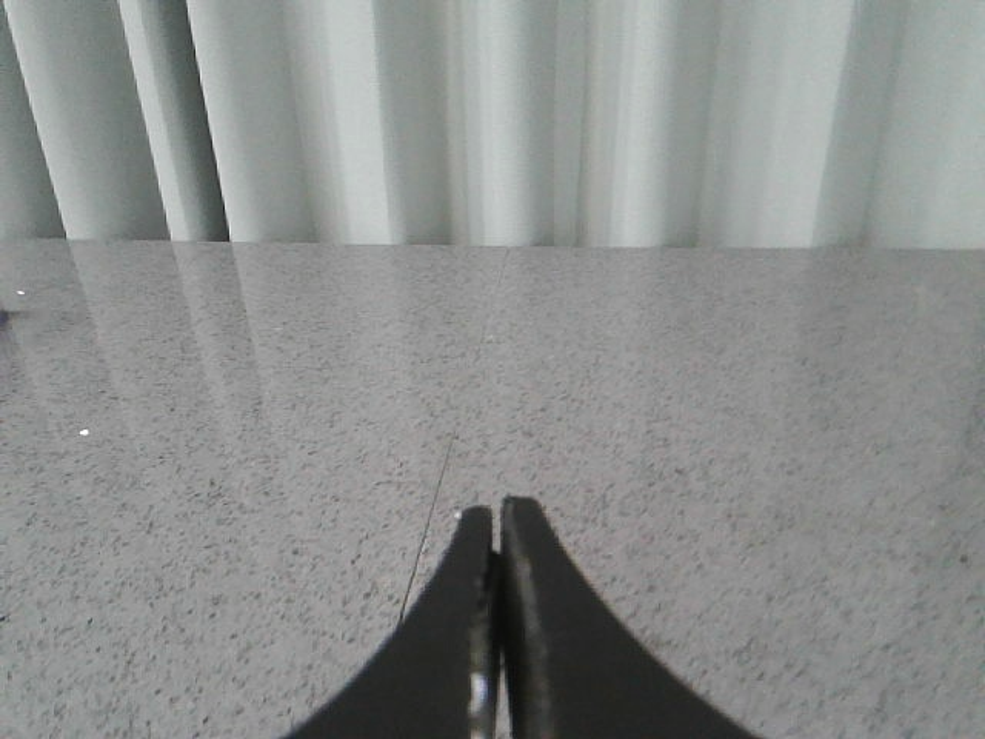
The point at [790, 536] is 0.0 centimetres above the counter.
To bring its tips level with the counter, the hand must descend 15.4 centimetres.
